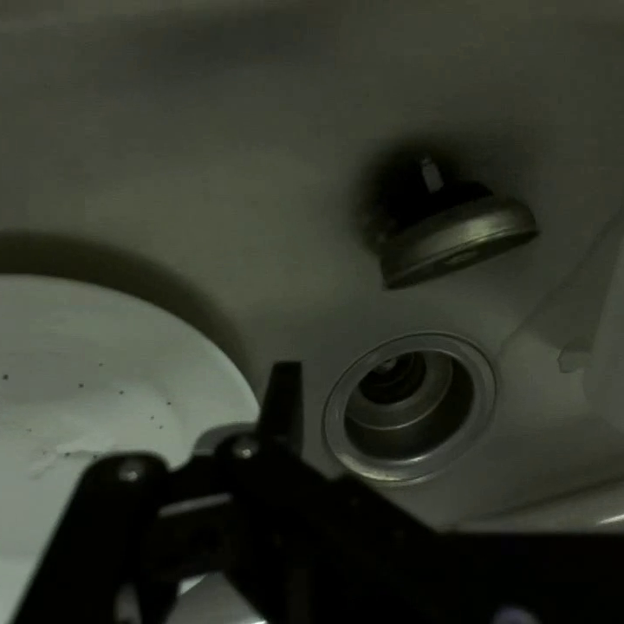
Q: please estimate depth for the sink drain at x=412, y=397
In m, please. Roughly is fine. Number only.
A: 0.41
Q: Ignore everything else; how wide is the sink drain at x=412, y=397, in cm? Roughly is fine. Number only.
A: 11
